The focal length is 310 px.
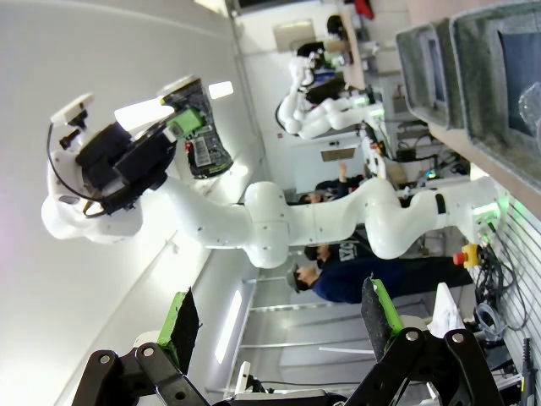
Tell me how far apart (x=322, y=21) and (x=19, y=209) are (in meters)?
5.710

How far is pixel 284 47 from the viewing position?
540.4 cm

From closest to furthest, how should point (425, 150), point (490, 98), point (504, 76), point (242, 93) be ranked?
point (504, 76), point (490, 98), point (425, 150), point (242, 93)

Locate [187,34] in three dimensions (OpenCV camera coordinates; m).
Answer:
(-1.056, -2.303, 3.458)

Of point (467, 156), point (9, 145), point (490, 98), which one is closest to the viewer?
point (490, 98)

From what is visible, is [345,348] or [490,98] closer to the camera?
[490,98]

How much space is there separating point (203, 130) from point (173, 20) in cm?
372.3

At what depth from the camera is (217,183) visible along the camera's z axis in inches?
146.53

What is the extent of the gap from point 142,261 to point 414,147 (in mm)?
2251

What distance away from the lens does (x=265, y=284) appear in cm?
430.3

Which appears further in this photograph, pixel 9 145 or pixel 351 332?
pixel 351 332

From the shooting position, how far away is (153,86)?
264.3 centimetres

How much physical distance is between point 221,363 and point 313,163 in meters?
3.561

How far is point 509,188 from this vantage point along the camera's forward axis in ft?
1.440

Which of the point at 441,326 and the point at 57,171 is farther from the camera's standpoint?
the point at 441,326

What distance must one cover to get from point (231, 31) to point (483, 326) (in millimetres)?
6135

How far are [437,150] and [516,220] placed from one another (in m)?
1.647

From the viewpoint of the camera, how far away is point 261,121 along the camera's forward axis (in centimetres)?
599.5

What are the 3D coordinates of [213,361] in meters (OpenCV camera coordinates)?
(-0.566, 1.543, 2.886)

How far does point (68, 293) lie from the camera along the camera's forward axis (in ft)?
4.884

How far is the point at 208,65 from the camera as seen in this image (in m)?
4.010

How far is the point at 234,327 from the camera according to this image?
3.400 meters

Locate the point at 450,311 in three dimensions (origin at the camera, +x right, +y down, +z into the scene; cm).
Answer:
(63.8, 35.0, 90.8)
